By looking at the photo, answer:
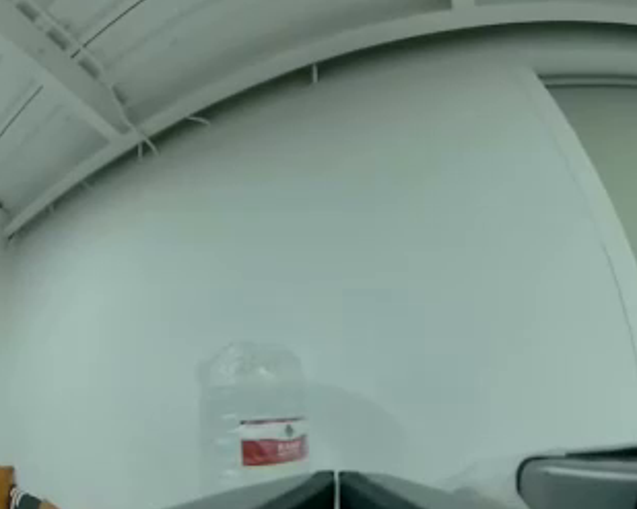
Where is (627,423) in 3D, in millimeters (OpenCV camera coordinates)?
(795, 390, 496)

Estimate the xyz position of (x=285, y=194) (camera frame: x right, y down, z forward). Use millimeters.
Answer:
(-132, -242, 1271)

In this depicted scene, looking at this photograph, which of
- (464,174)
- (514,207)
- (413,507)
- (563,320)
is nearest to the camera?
(413,507)

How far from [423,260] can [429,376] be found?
354mm

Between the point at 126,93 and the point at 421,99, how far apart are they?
5.446 feet

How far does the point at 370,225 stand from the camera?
3.473 feet

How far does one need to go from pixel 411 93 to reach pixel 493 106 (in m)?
0.354

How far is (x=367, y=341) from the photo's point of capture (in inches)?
34.41

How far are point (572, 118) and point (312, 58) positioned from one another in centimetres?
119.9

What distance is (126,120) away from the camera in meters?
1.699

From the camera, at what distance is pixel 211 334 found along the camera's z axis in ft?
3.607

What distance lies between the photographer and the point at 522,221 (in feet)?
2.862

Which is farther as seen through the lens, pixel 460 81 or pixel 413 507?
pixel 460 81

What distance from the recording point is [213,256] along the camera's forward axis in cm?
127.5

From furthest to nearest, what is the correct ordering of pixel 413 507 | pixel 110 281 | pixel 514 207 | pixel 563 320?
1. pixel 110 281
2. pixel 514 207
3. pixel 563 320
4. pixel 413 507

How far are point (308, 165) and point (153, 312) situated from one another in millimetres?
908

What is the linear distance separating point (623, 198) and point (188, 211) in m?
1.822

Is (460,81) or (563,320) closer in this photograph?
(563,320)

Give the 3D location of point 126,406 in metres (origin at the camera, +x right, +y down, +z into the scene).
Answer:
(-0.830, 0.607, 1.107)

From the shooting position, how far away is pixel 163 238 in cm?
147.0

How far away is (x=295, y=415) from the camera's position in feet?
2.193

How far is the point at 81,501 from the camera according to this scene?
98.1cm

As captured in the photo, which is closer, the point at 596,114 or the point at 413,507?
the point at 413,507
